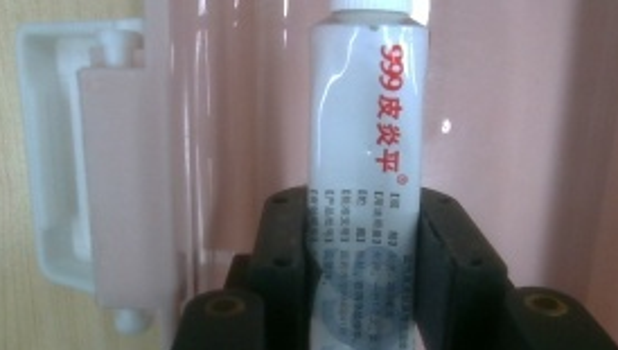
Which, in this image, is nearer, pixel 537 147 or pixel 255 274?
pixel 255 274

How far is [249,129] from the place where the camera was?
0.611 ft

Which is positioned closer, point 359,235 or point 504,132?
point 359,235

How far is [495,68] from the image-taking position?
18.5 cm

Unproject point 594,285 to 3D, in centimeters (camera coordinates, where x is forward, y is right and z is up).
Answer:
(20.0, 11.9, -4.6)

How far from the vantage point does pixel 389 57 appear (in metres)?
0.086

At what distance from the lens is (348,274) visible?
0.089m

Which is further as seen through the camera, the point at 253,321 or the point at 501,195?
the point at 501,195

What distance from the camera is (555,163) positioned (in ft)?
0.638

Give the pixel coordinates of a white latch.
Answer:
(89, 184)

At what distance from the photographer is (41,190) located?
83 mm

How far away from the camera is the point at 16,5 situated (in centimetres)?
17.2

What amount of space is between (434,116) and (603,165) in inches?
2.84

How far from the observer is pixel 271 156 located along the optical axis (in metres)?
0.190

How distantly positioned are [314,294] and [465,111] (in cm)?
12.3

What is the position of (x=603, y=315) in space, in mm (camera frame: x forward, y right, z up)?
(194, 120, -57)

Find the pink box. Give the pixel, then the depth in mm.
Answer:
(535,93), 188 mm

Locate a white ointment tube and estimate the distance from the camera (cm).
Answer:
[366,263], 8.9 cm

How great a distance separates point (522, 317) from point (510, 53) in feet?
0.471

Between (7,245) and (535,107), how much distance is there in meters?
0.213
